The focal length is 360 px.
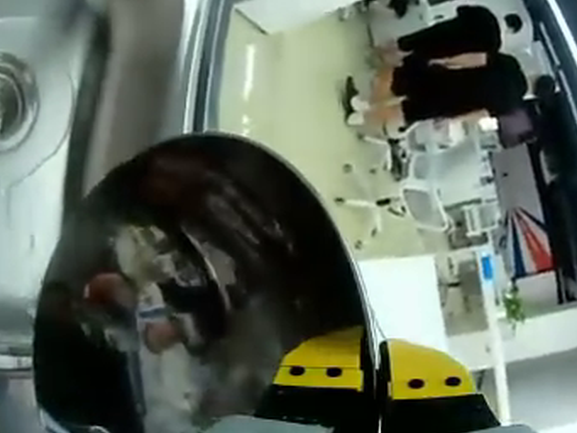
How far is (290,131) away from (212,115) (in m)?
1.75

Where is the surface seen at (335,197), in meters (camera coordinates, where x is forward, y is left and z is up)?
(2.407, -0.321, 0.131)

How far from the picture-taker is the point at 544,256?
419.6 cm

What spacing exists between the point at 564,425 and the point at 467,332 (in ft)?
5.77

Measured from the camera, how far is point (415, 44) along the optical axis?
3.02 metres

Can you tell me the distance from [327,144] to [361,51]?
162.2 centimetres

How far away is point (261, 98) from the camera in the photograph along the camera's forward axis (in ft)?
6.16

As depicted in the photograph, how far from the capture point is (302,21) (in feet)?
5.95

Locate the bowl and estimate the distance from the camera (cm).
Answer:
[190,308], 18.7 cm

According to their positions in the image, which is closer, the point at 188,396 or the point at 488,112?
the point at 188,396

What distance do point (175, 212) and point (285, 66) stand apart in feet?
7.03

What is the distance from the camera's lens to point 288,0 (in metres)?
1.63

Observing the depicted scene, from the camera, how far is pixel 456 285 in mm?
4075

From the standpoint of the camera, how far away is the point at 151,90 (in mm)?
357

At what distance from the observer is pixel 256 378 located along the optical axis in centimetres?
16.8

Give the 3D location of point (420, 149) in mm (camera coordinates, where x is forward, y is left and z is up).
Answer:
(2504, -979, 493)

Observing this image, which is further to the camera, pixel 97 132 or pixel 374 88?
pixel 374 88

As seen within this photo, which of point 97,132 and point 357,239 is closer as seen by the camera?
point 97,132
